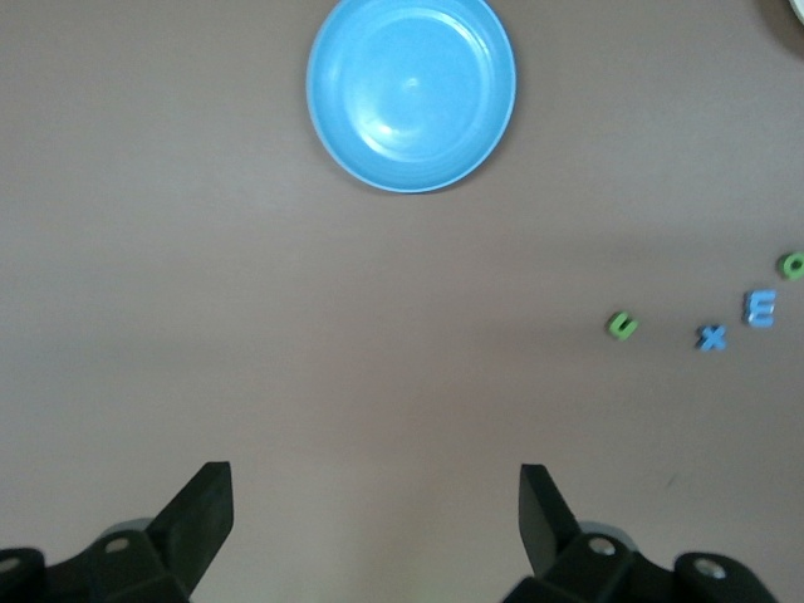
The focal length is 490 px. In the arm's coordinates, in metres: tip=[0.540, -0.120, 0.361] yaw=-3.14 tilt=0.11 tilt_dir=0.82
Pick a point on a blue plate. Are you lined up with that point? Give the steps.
Blue plate: at (411, 78)
Spot straight below the gripper: (423, 305)
Offset right in the picture: about -0.009 m
Offset up in the picture: about 0.230 m
Picture right, in the arm's axes = (cos(yaw), sin(yaw)) = (cos(-3.14), sin(-3.14)) = (-1.000, -0.002)
Picture up, in the arm's axes = (-sin(yaw), cos(yaw)) = (0.002, -1.000)
Move = offset right * picture right + offset up * picture up = -0.009 * (-1.000, -0.002) + 0.230 * (0.002, -1.000) = (0.009, -0.230) m
Target = tip + move = (0.540, -0.120) + (0.009, -0.230) = (0.549, -0.350) m
Length of the move = sqrt(0.009^2 + (-0.230)^2) = 0.230 m
Lined up (within 0.02 m)? 0.230 >= 0.02, so no
